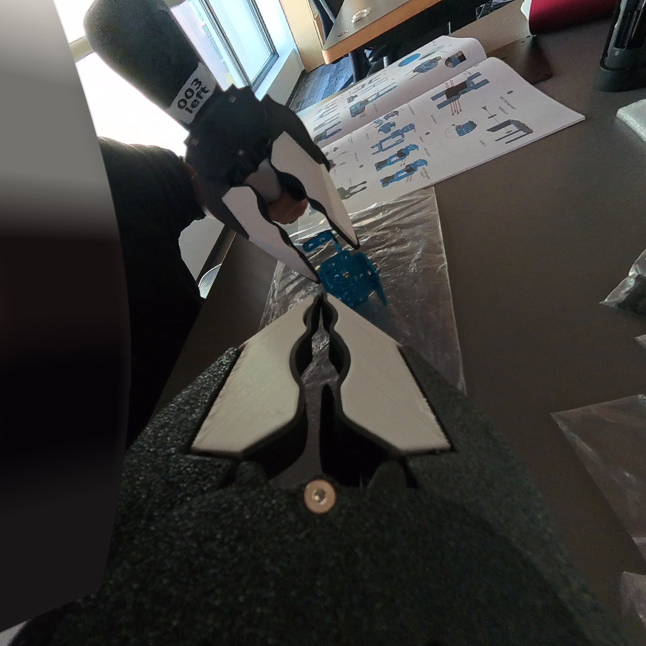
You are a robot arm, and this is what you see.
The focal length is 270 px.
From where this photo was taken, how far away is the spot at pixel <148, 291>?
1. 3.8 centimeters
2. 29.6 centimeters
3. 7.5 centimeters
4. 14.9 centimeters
2. 29.6 centimeters
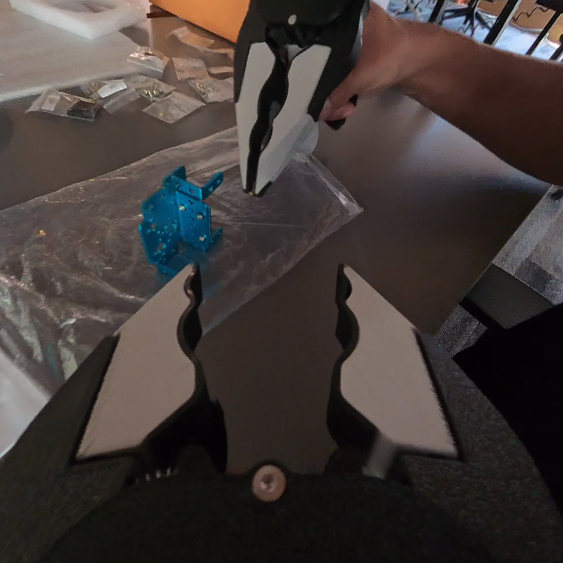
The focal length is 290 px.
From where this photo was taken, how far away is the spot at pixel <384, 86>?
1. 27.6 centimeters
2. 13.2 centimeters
1. 27.6 centimeters
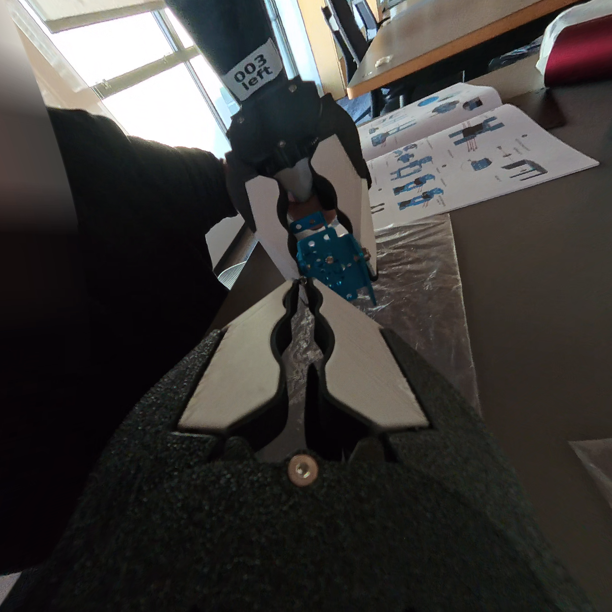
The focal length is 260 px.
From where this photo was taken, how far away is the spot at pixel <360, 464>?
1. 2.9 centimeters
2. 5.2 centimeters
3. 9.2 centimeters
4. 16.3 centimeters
2. 5.2 centimeters
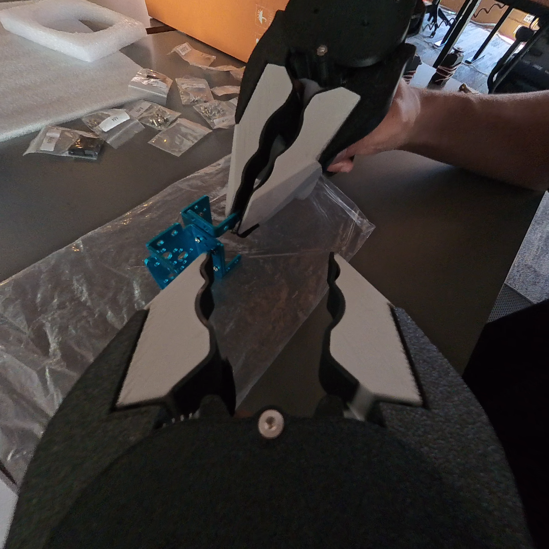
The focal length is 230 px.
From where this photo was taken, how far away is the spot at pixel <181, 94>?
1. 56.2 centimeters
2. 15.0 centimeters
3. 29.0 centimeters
3. 29.0 centimeters
